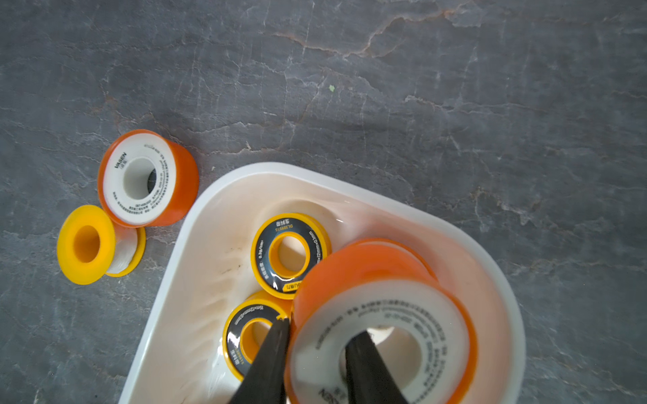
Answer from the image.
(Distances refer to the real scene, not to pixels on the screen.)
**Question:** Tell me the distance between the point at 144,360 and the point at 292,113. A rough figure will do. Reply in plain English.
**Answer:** distance from the point at 144,360 to the point at 292,113 is roughly 172 mm

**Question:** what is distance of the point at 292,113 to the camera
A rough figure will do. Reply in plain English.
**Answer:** Seen from the camera, the point at 292,113 lies at a depth of 183 mm.

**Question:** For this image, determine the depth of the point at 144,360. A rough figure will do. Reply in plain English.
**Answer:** The distance between the camera and the point at 144,360 comes out to 116 mm.

